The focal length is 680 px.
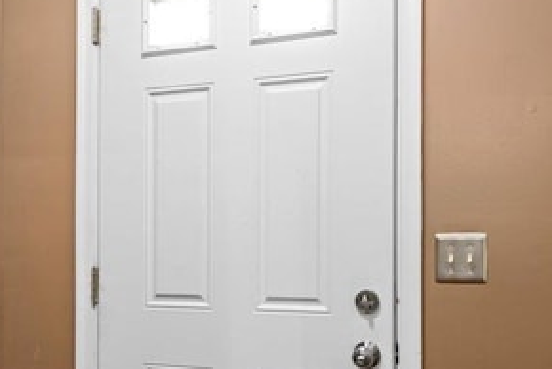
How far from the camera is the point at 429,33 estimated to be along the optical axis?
70.6 inches

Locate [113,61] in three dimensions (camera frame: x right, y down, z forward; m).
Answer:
(-0.49, -0.36, 2.09)

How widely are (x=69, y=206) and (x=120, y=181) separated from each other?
200mm

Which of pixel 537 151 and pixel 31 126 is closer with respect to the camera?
pixel 537 151

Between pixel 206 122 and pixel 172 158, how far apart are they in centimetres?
15

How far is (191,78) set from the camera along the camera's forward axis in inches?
78.4

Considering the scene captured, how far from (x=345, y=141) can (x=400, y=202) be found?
221mm

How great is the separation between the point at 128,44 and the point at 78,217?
1.77 feet

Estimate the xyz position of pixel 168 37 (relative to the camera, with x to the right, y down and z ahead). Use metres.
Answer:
(-0.32, -0.43, 2.05)

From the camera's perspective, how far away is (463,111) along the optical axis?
5.74 ft

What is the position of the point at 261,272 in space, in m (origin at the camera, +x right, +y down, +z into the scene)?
(-0.04, 0.25, 1.87)

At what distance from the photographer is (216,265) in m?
1.91

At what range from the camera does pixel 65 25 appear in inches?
85.0

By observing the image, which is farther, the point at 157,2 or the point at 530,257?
the point at 157,2

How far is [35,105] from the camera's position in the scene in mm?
2175

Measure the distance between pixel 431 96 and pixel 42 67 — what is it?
47.6 inches

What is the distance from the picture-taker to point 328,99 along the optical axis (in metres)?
1.85

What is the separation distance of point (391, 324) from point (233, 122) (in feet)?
2.32

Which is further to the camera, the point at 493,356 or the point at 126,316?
the point at 126,316

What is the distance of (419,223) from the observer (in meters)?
1.74

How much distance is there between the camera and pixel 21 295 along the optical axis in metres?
2.13
